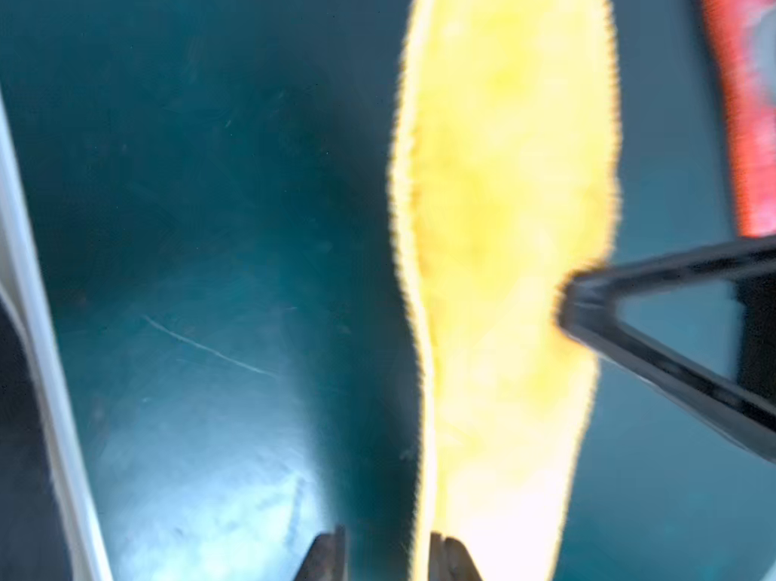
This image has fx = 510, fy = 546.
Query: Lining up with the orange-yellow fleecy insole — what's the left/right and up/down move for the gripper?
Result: right 1.3 in and up 2.3 in
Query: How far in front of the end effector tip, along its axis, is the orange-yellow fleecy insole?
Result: 3.5 in
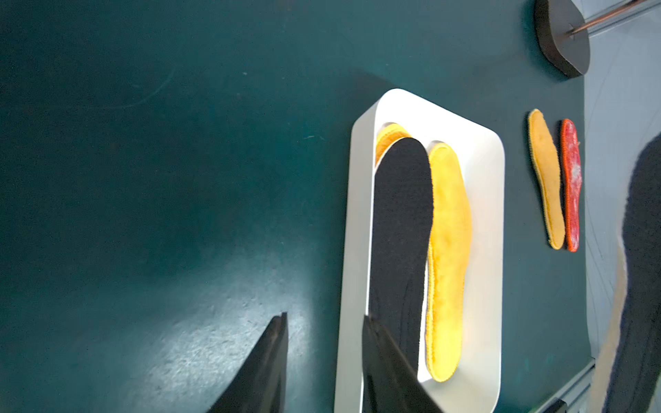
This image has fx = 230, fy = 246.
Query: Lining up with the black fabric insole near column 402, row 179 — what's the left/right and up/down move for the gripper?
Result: right 2.6 in and up 0.5 in
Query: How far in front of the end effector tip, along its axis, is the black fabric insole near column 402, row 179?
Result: 5.0 in
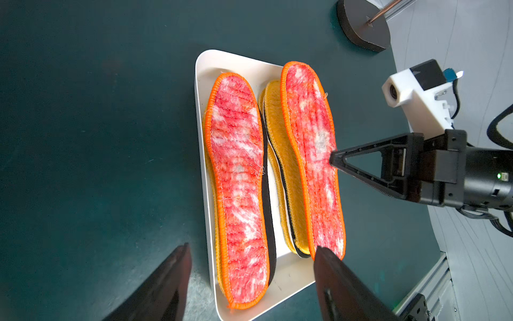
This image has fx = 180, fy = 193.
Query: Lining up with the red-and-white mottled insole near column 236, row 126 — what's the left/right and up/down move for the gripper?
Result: left 0.8 in and up 1.0 in
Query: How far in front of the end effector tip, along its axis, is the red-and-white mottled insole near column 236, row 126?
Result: 5.3 in
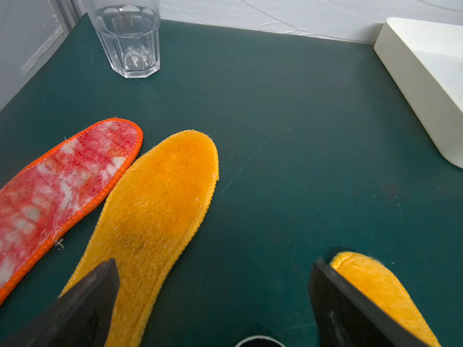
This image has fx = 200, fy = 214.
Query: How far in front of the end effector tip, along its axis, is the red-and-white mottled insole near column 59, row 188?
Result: 2.9 in
